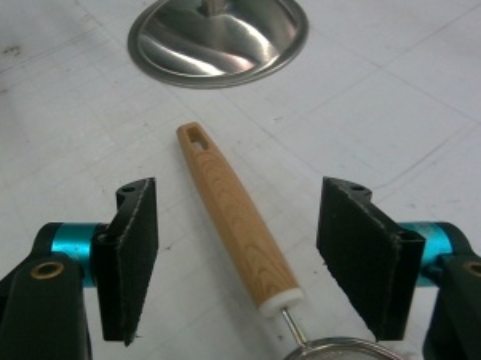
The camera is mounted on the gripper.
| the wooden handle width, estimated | 2.0 centimetres |
